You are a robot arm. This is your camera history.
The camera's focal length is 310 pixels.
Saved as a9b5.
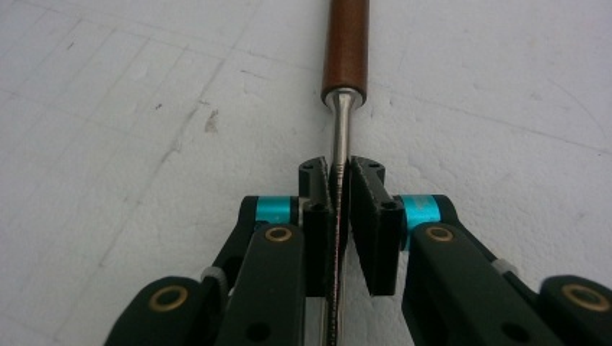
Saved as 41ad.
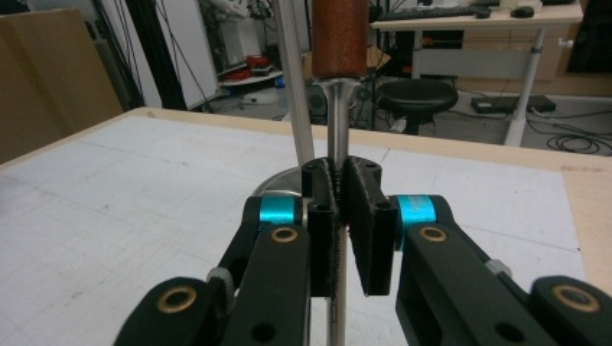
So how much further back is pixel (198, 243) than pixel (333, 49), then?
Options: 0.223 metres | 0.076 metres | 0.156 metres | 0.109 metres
0.223 metres
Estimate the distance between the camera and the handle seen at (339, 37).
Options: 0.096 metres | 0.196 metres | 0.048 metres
0.096 metres
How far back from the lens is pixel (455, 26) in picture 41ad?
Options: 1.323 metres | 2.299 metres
1.323 metres
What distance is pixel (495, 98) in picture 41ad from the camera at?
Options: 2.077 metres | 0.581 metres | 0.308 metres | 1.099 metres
2.077 metres
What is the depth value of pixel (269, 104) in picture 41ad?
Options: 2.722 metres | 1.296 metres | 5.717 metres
2.722 metres
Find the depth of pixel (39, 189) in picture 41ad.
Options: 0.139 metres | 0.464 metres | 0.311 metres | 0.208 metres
0.464 metres
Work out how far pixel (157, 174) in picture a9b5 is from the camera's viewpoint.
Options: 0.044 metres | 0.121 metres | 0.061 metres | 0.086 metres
0.121 metres
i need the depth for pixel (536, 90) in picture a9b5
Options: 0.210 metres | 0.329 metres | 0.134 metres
0.134 metres
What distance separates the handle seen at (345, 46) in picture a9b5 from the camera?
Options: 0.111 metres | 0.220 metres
0.111 metres
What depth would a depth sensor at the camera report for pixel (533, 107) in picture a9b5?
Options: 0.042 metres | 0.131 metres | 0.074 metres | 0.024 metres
0.131 metres
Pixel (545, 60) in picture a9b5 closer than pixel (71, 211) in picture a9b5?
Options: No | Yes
No
